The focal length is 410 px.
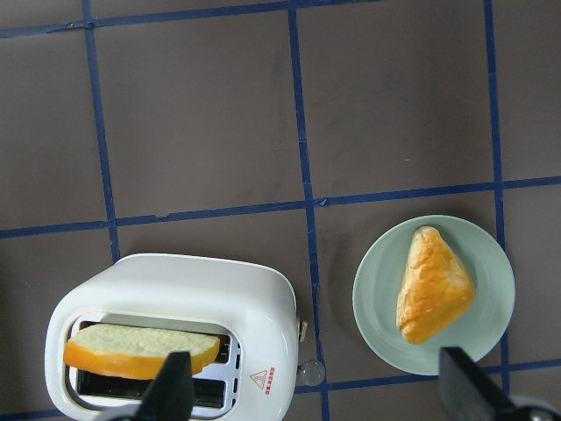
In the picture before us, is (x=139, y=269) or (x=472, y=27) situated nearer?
(x=139, y=269)

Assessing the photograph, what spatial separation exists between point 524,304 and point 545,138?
0.699 feet

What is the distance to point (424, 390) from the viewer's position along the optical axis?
0.532 metres

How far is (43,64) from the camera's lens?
486 mm

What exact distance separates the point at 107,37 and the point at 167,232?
24.4cm

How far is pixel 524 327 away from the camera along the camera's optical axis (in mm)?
527

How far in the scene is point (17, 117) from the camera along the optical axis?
0.491 meters

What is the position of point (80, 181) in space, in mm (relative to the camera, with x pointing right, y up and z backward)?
(-248, 36, -500)

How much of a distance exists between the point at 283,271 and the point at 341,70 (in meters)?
0.257

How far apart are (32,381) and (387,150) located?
21.27 inches

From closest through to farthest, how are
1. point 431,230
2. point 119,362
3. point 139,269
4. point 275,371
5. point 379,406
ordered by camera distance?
point 119,362, point 275,371, point 139,269, point 431,230, point 379,406

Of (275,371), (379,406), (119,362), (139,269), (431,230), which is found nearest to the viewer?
(119,362)

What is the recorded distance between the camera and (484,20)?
19.30 inches

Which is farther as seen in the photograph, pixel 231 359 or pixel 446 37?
pixel 446 37

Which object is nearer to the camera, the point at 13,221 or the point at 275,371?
the point at 275,371

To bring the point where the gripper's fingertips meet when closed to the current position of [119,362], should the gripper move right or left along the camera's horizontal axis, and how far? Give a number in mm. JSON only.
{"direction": "left", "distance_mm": 120}

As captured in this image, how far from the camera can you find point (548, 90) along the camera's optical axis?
0.500 m

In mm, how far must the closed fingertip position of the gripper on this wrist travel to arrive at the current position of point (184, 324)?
222

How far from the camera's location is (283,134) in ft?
1.638

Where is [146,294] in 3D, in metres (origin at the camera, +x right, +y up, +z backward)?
(-0.119, -0.074, -0.359)

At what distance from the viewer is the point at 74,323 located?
1.155 feet

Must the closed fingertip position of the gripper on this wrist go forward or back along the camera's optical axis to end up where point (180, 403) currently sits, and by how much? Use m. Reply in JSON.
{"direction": "back", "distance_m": 0.033}

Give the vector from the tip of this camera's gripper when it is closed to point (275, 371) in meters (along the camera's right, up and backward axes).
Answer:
(-0.018, -0.083, -0.197)

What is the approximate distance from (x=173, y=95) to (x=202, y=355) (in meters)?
0.316

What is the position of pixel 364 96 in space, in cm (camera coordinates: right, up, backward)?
(10.0, 13.8, -49.7)

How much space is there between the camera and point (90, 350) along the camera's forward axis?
0.278 meters

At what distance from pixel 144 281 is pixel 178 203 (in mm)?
143
